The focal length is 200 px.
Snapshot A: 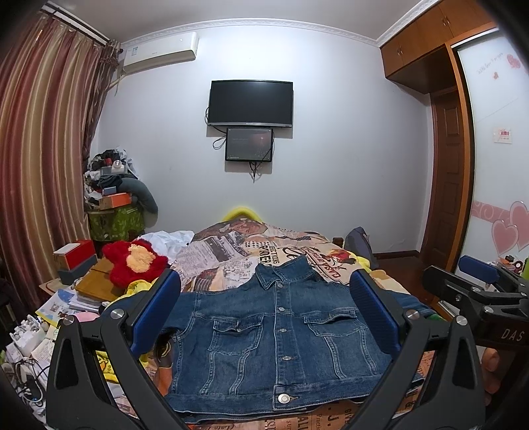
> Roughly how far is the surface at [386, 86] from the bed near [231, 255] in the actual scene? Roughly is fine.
2.3m
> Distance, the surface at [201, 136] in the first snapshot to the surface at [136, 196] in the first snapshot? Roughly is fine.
Straight line: 0.8m.
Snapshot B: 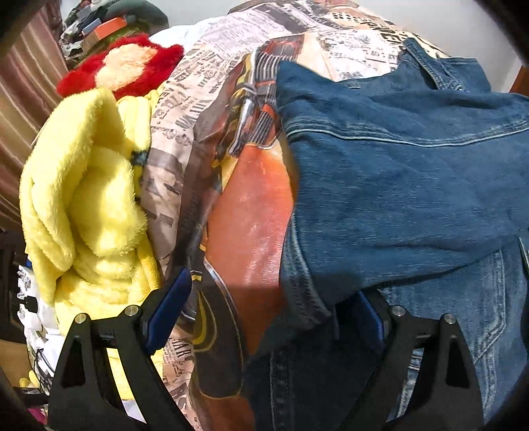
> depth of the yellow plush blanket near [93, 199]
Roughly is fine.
0.1m, roughly.
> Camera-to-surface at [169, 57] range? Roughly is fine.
About 0.3m from the camera.
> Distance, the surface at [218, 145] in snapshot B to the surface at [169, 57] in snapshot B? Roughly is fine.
I'd say 0.3m.
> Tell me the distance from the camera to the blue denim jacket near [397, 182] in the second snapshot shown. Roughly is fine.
It's about 0.1m away.
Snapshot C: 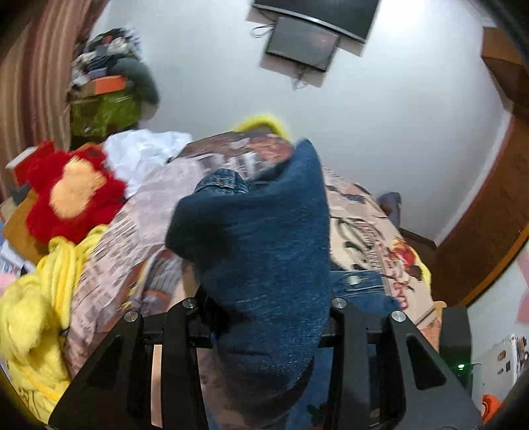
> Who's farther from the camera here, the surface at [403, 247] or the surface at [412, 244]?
The surface at [412, 244] is the farther one.
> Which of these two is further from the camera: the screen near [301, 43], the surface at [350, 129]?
The surface at [350, 129].
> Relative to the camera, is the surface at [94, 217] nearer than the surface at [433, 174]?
Yes
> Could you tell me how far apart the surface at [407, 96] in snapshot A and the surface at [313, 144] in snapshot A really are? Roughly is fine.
1.4m
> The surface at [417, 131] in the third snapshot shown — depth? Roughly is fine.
1.1m or so.
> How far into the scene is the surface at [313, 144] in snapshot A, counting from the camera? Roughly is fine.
Around 1.8m.
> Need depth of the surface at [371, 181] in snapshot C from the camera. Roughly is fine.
I'd say 1.5m.
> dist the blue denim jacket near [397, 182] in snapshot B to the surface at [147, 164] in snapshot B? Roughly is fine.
My estimate is 0.2m.
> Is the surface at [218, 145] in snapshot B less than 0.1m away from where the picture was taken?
No
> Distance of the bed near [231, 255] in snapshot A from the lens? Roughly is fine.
It's 0.9m away.
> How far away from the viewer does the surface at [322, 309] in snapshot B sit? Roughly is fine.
About 0.1m.
